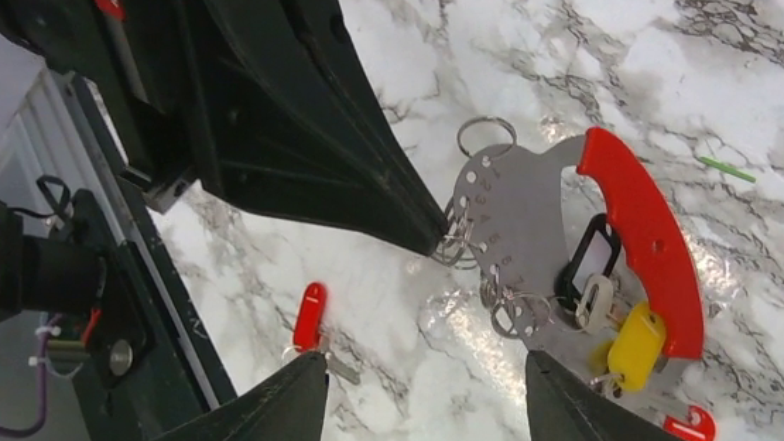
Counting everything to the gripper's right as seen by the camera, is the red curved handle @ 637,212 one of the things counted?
yes
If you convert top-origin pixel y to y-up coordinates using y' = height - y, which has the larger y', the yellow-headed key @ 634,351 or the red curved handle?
the red curved handle
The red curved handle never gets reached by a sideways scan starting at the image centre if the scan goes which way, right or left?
left
